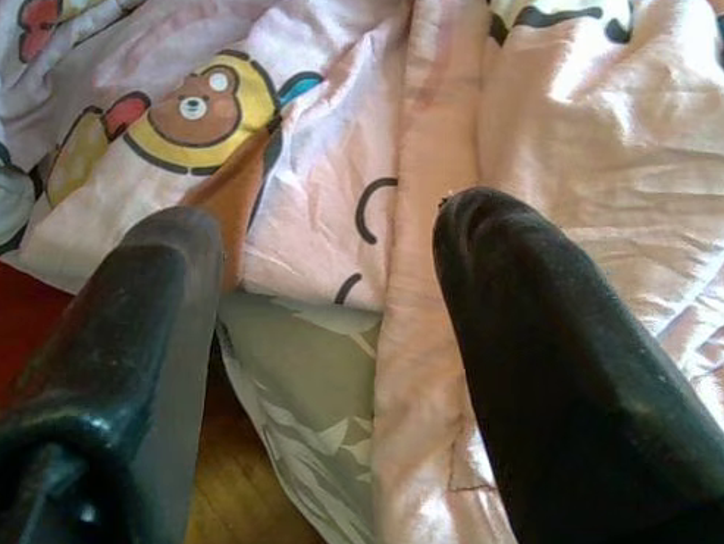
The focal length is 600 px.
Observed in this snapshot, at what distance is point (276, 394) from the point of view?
14.00 inches

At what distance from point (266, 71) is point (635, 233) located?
0.644 ft

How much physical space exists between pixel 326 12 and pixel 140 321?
0.31 metres

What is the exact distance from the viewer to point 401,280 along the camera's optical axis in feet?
0.96

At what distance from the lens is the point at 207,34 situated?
1.072ft

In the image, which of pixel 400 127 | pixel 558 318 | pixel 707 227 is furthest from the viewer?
pixel 400 127

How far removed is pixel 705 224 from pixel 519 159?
3.16 inches

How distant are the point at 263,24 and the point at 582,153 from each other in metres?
0.18

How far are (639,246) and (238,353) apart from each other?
235mm

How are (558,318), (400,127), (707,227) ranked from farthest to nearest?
(400,127), (707,227), (558,318)

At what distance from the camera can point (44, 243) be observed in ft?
1.01

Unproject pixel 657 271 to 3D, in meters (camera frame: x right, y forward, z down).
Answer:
(0.123, 0.256, 0.000)

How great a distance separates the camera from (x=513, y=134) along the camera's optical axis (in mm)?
276

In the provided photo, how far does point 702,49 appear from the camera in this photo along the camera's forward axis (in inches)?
10.81

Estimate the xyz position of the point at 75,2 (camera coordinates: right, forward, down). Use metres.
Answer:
(-0.168, 0.337, -0.158)

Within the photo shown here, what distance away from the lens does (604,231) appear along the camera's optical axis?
26.2 centimetres

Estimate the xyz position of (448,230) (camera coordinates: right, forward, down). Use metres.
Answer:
(0.014, 0.097, -0.007)

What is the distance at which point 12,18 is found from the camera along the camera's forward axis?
1.075 ft

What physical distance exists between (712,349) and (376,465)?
166mm

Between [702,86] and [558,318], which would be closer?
[558,318]

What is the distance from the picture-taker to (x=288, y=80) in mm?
312

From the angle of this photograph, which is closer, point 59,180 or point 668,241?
point 668,241

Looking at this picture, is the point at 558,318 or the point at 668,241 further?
the point at 668,241
